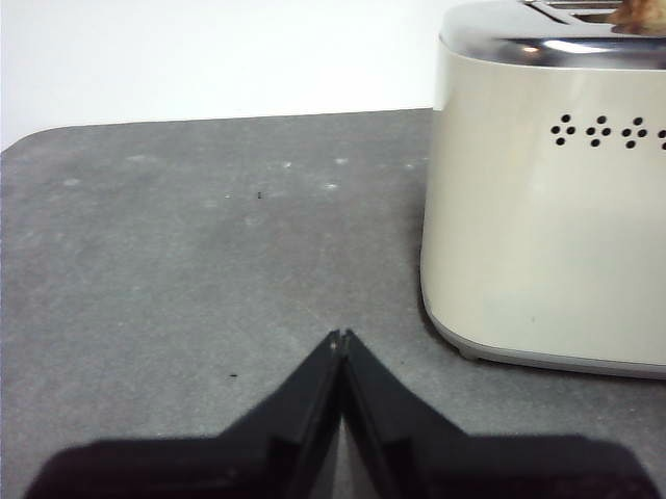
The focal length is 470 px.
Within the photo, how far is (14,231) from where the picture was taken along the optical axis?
43.9 cm

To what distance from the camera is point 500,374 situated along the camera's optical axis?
10.75 inches

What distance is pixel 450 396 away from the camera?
261 mm

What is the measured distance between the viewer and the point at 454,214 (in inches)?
9.41

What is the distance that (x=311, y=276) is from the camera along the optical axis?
0.363m

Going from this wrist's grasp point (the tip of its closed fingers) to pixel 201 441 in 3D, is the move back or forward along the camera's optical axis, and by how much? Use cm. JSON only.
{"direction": "back", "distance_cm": 6.6}

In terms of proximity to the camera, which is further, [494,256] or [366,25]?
[366,25]

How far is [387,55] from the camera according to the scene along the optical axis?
27.17 inches

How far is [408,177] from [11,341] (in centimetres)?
37.9

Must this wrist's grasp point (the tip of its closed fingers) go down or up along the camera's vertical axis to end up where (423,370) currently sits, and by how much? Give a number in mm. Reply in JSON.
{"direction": "down", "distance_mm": 41}

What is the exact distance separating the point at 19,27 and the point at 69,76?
81mm

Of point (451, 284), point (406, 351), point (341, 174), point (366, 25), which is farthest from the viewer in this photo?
point (366, 25)

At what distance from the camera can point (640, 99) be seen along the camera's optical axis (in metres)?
0.177

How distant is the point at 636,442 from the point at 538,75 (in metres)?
0.184

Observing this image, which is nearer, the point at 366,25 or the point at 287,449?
the point at 287,449

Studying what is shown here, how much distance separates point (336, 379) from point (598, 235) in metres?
0.158

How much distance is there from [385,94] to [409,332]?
506mm

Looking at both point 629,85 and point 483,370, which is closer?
point 629,85

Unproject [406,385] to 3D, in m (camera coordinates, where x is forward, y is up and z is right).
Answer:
(0.269, -0.077, 0.037)

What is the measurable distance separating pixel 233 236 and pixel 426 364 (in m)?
0.215

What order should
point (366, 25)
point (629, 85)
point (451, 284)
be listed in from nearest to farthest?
1. point (629, 85)
2. point (451, 284)
3. point (366, 25)

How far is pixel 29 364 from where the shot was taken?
11.57 inches

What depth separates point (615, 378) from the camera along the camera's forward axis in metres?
0.268

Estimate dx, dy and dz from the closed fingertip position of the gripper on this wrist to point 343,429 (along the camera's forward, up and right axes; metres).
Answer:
(0.010, -0.021, 0.000)

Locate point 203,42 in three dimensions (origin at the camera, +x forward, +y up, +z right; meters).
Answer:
(0.658, 0.289, -0.190)

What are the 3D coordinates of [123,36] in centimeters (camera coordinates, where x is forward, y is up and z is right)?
(64.6, 29.1, -29.6)

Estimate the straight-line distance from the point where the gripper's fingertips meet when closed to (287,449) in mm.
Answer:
58
